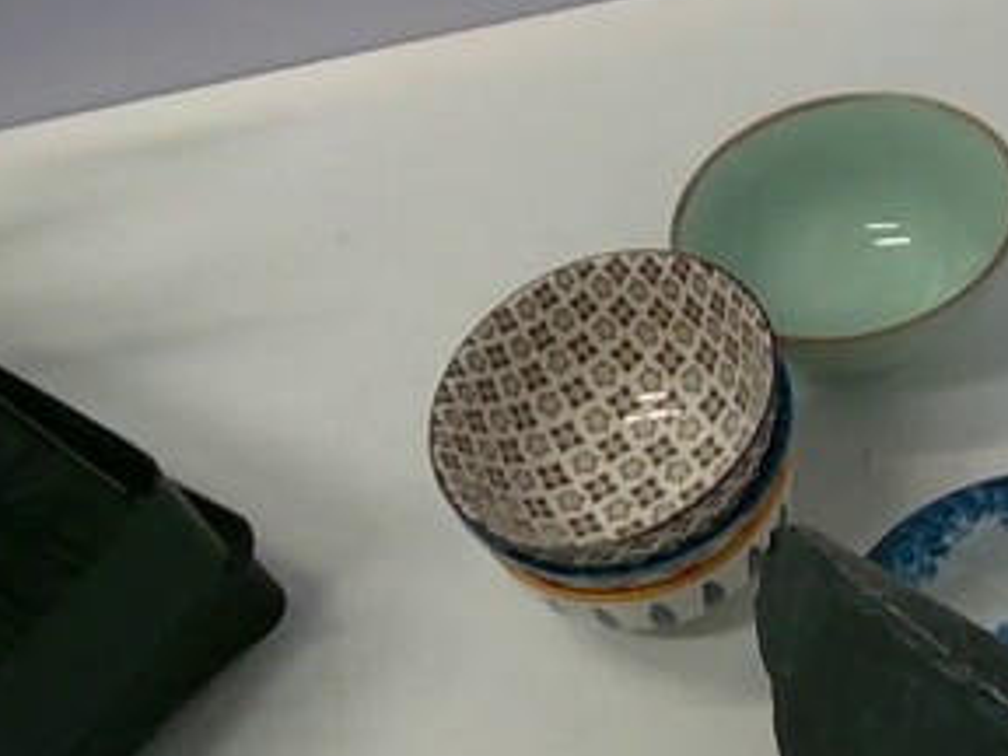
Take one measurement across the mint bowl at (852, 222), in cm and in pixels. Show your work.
True size ≈ 9.8 cm
Opposite edges: (760, 120), (954, 303)
Apparent size = sqrt((954 - 760)^2 + (303 - 120)^2) = 267 px
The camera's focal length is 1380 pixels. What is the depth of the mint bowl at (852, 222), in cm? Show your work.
Distance from the camera = focal length * true size / apparent size = 1380 * 9.8 / 267 = 50.7 cm
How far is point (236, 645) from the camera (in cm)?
52.3
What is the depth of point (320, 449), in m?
0.590
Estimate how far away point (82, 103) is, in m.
0.818
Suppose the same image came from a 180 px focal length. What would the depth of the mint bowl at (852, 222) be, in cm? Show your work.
Distance from the camera = focal length * true size / apparent size = 180 * 9.8 / 267 = 6.6 cm
